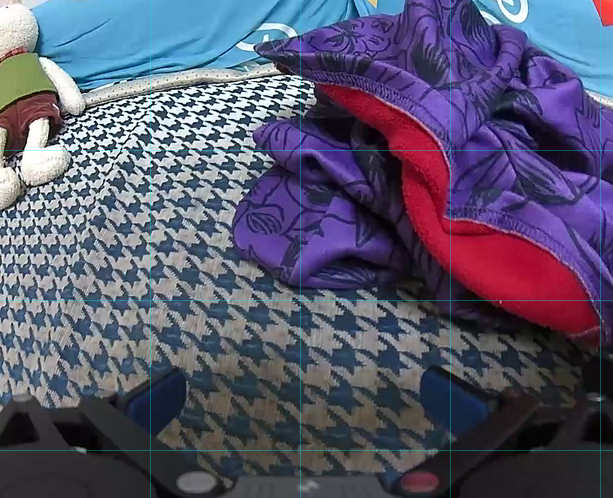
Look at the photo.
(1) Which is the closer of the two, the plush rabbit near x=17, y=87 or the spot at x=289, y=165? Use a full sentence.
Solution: Between the spot at x=289, y=165 and the plush rabbit near x=17, y=87, the nearer to the camera turns out to be the spot at x=289, y=165.
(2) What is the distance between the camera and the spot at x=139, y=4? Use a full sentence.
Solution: The z-distance from the camera to the spot at x=139, y=4 is 37.3 centimetres.
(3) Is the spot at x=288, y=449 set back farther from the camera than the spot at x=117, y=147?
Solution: No
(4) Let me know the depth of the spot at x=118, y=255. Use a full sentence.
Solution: The camera is separated from the spot at x=118, y=255 by 24.5 centimetres.
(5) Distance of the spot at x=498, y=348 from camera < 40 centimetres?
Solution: Yes
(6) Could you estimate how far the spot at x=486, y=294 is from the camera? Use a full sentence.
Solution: The distance from the camera to the spot at x=486, y=294 is 14.3 centimetres.
